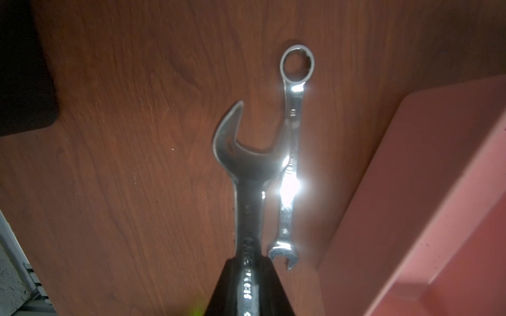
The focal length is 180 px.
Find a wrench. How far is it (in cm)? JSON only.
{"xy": [282, 247], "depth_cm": 22.4}
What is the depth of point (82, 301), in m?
0.294
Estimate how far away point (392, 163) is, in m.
0.151
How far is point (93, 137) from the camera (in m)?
0.200
